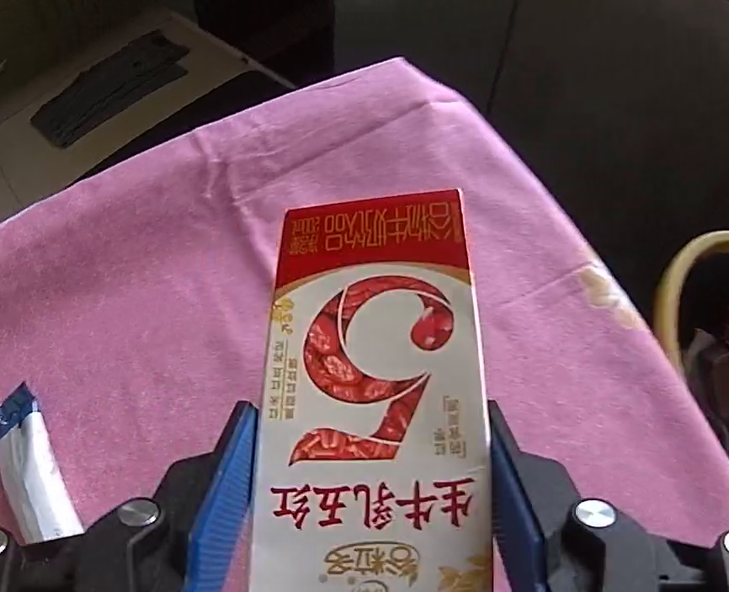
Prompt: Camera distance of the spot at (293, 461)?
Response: about 0.110 metres

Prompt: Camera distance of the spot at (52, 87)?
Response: about 1.392 metres

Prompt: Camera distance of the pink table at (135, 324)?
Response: about 0.259 metres

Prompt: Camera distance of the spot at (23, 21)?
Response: about 1.152 metres

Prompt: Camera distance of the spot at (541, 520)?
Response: about 0.078 metres

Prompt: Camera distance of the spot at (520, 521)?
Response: about 0.081 metres

